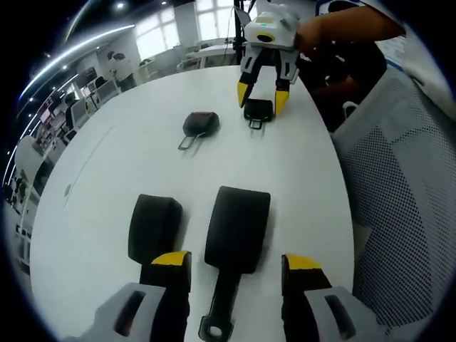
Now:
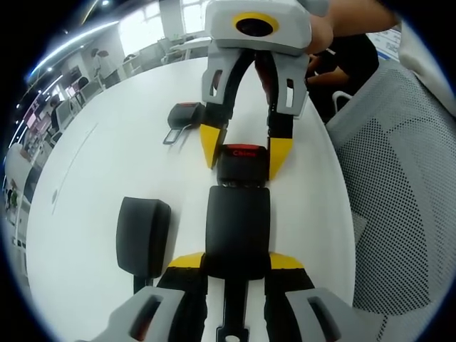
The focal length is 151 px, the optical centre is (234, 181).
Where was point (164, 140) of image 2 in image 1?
[179, 145]
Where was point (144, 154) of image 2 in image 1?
[160, 157]
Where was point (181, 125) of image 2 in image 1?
[195, 132]
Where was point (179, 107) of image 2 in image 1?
[194, 115]
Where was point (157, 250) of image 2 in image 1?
[166, 243]
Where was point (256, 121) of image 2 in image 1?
[265, 131]
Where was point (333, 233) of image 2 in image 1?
[333, 238]
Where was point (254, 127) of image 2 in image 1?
[264, 137]
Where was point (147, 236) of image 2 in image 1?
[159, 230]
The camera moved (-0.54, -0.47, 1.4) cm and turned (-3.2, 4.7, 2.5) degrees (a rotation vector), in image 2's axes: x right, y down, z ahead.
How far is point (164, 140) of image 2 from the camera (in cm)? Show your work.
Same point in image 1: (179, 145)
Lens distortion: too large to triangulate
Depth by eye ≈ 20.3 cm
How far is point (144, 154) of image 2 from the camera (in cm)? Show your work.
Same point in image 1: (160, 157)
Lens distortion: too large to triangulate
Depth by eye ≈ 19.6 cm
